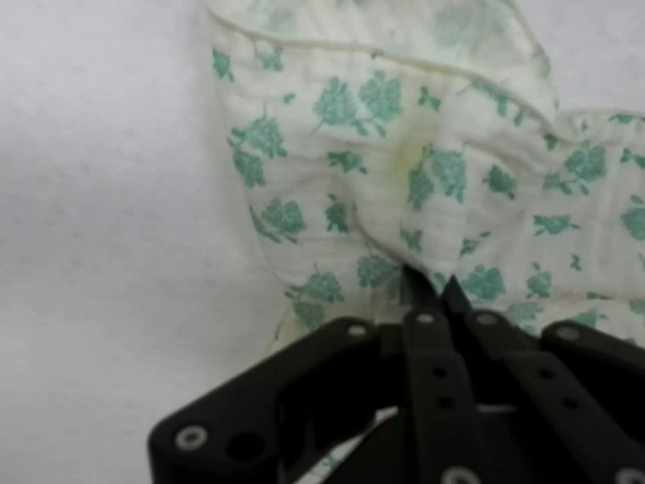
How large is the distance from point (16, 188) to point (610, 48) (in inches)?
8.58

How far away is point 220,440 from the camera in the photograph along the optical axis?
8.5 centimetres

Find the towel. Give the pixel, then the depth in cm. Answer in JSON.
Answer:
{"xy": [466, 202], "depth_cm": 14.8}

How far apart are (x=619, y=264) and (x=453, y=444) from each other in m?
0.132

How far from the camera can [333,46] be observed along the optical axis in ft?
0.478

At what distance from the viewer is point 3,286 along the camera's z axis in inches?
8.43

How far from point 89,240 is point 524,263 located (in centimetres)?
16.8

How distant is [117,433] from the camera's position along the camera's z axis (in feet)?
0.801

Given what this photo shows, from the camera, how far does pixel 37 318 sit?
0.722 ft

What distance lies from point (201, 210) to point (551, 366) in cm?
13.7

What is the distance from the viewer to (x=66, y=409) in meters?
0.240

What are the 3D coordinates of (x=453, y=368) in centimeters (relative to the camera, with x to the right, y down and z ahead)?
(2.6, 2.5, 9.8)

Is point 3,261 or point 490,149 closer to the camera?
point 490,149

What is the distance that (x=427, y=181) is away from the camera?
144 mm

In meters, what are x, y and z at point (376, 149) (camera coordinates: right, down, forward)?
(0.016, -0.028, 0.149)

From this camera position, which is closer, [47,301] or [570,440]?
[570,440]

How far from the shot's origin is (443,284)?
5.88 inches

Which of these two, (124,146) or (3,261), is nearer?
(124,146)
